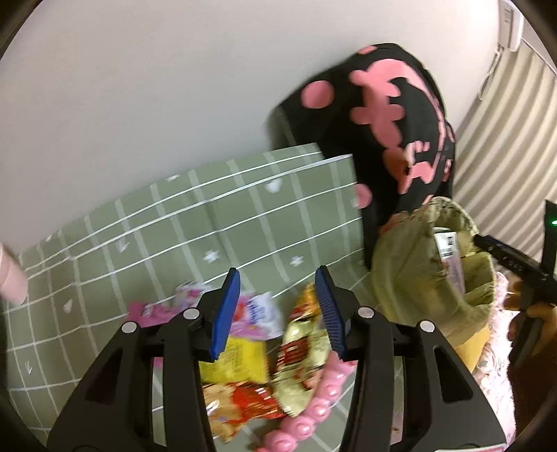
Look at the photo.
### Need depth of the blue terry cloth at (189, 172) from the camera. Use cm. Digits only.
no blue terry cloth visible

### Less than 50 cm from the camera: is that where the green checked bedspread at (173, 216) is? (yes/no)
yes

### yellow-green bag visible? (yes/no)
yes

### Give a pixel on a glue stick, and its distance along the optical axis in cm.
glue stick not found

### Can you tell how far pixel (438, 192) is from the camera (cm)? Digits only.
83.0

